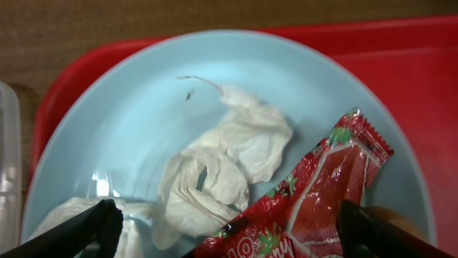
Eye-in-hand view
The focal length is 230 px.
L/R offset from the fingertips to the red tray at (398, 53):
right: 0.115 meters
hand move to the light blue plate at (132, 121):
left: 0.057 meters, up: 0.016 meters, forward: 0.054 meters
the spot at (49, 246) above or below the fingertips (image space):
below
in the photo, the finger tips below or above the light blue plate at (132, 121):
below
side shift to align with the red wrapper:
right: 0.025 meters
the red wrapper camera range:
0.101 meters
